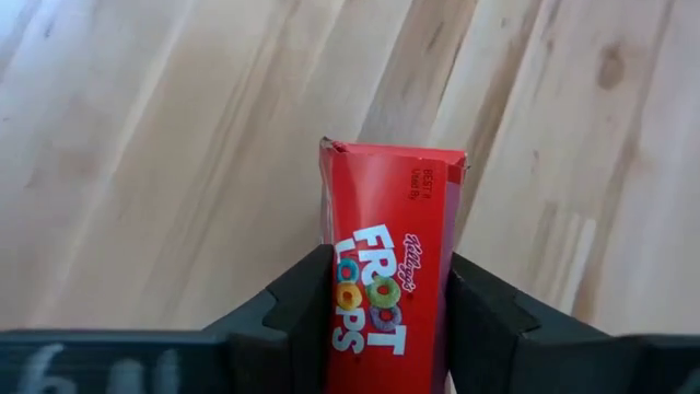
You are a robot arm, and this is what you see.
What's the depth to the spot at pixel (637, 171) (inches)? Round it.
10
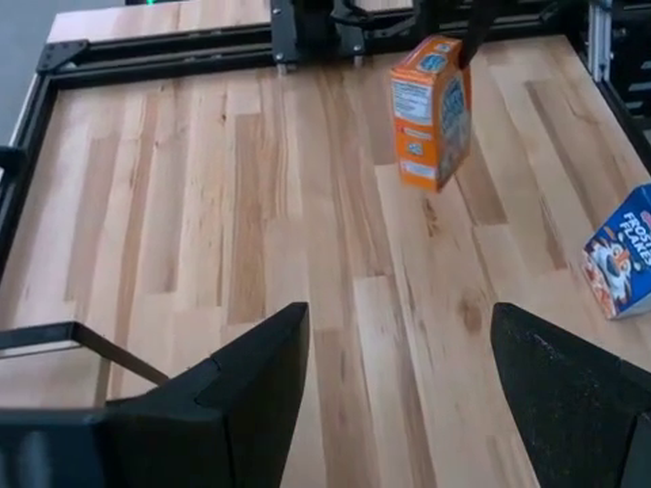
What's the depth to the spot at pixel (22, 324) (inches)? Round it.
18
